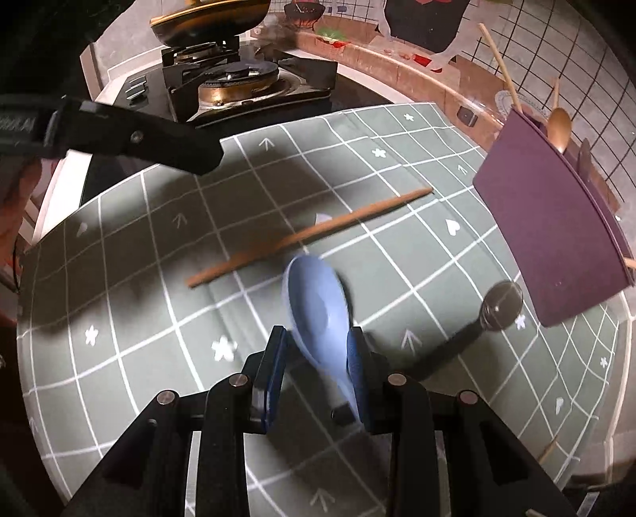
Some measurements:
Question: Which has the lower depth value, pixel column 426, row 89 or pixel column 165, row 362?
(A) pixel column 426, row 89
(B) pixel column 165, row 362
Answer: B

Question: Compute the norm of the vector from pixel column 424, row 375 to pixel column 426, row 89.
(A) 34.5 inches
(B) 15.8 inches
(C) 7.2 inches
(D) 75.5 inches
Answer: B

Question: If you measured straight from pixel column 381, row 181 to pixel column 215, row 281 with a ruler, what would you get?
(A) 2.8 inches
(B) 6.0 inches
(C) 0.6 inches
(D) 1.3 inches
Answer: B

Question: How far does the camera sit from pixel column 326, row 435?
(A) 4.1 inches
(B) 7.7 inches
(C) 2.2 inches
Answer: A

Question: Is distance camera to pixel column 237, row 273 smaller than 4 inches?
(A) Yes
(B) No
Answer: B

